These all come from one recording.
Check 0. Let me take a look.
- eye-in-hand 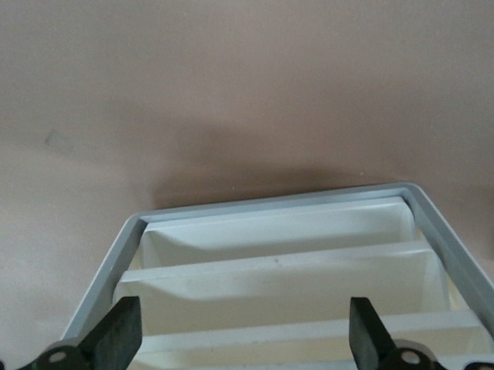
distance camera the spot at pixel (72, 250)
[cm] About 41.6cm from the camera.
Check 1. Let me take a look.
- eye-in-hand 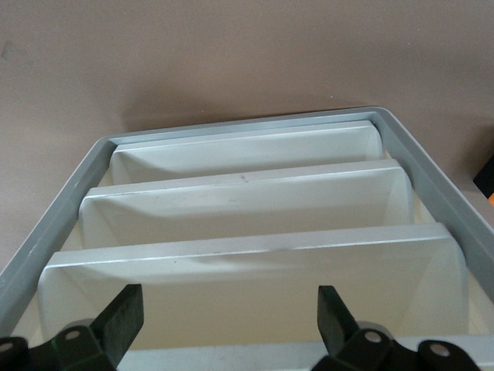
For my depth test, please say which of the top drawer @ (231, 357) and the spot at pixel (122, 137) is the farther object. The spot at pixel (122, 137) is further away.
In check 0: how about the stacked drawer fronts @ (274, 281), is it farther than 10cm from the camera Yes.
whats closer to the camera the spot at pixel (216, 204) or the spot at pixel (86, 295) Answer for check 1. Closer: the spot at pixel (86, 295)
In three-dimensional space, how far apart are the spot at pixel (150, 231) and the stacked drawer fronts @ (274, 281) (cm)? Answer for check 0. The distance is about 13.6cm.
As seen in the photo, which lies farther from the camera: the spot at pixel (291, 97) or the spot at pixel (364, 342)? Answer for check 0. The farther one is the spot at pixel (291, 97).
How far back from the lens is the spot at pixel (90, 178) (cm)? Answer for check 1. 25.5cm.
